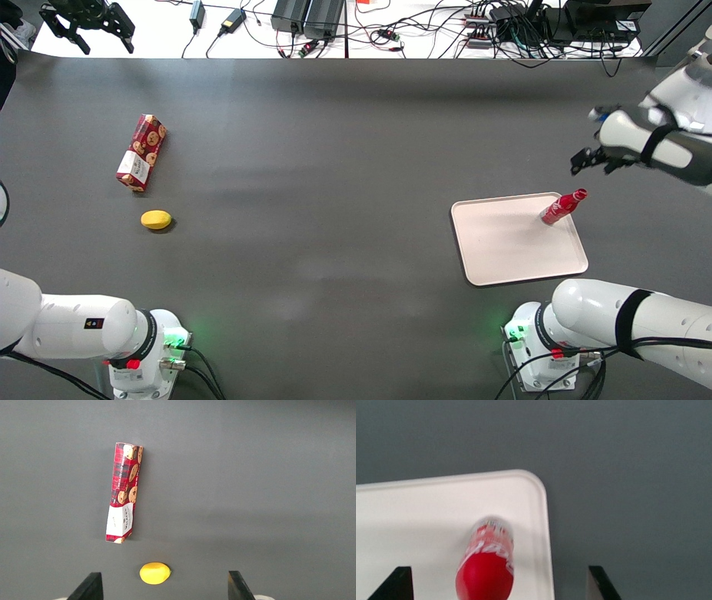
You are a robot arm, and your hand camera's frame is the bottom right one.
Looking down the gripper's axis, the fingertips are behind the bottle at (486, 582) by 82 mm.
Measured against the claw, the bottle at (486, 582) lies left.
The side-to-side move that centers the gripper on the tray at (366, 530) is 174 mm left.
In camera coordinates, the tray at (366, 530) has a depth of 360 mm.
